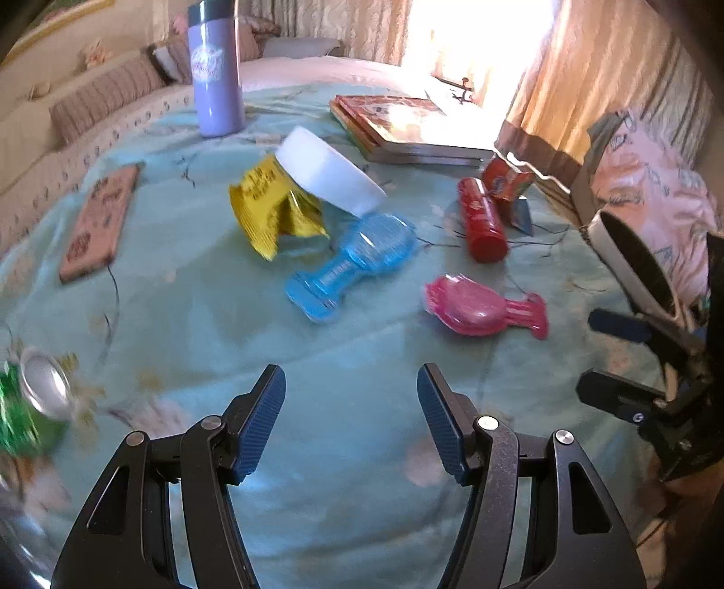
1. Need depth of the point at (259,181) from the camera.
16.8 centimeters
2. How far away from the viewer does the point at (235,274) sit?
17.1 centimeters
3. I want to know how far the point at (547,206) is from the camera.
26.7 centimeters
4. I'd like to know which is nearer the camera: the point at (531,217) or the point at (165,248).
the point at (165,248)
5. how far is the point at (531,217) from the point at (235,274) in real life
29.0 centimeters
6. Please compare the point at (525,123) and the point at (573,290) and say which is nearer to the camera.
the point at (573,290)
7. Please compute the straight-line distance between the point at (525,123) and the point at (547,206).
172.8 centimeters
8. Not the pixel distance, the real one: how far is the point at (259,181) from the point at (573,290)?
27.8 centimeters
